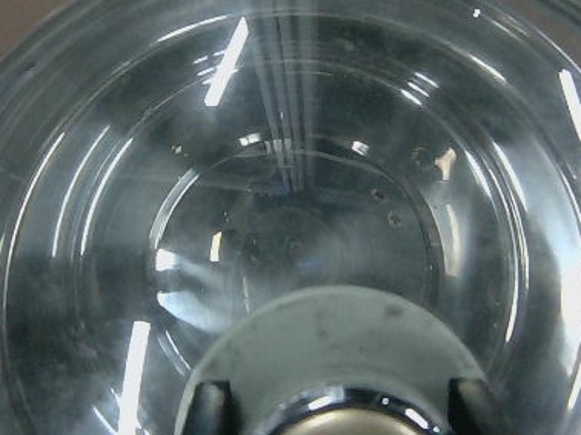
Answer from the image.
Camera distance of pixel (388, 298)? 161 mm
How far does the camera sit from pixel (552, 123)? 219 mm
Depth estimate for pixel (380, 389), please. 138 mm
